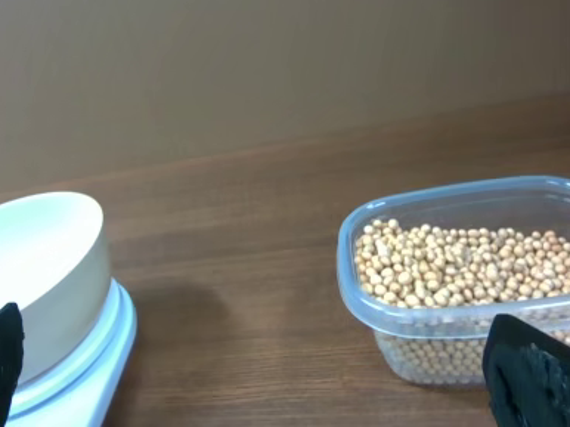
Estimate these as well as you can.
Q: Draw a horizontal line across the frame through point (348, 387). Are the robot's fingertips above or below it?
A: Above
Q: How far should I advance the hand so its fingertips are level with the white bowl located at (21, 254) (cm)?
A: About 25.5 cm
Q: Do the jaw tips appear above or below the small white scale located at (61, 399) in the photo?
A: Above
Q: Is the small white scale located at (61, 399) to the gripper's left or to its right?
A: Left
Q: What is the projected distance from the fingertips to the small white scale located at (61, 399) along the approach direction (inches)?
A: About 5.5 in
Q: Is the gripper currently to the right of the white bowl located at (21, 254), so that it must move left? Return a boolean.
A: True
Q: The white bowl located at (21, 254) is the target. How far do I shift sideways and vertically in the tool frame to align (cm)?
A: Left by 19.6 cm, down by 16.5 cm
